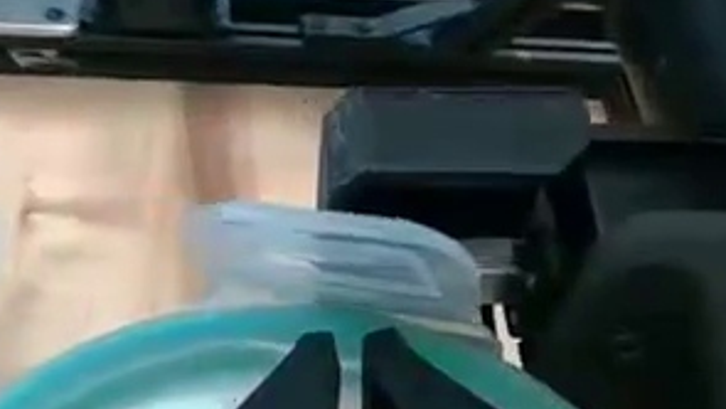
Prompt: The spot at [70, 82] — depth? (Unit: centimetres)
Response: 31.5

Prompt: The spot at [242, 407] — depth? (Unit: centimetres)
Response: 8.1

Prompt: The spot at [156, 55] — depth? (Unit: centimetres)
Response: 31.8

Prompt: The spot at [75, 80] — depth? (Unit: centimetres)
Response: 31.7

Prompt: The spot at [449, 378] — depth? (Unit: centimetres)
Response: 9.2

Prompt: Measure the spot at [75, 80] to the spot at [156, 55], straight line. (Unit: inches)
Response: 1.4

